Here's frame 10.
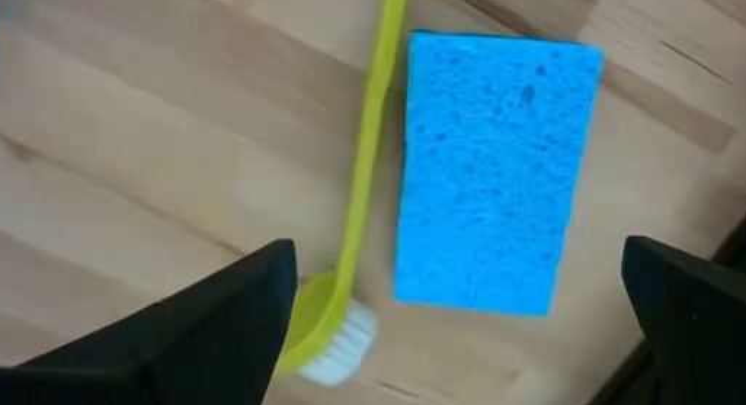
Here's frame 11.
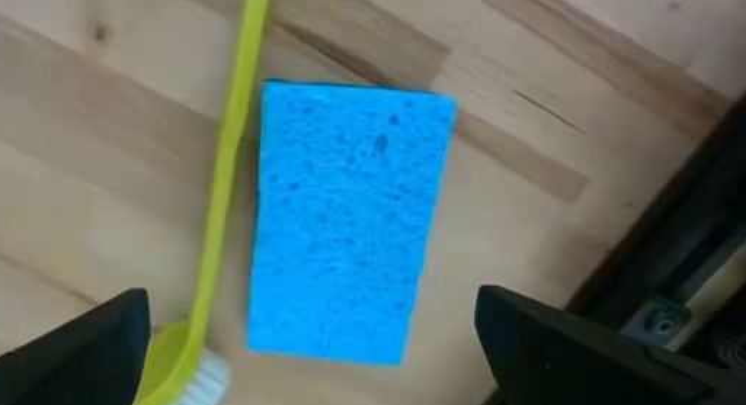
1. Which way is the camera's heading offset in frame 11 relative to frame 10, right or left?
right
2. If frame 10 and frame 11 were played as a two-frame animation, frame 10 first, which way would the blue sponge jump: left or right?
left
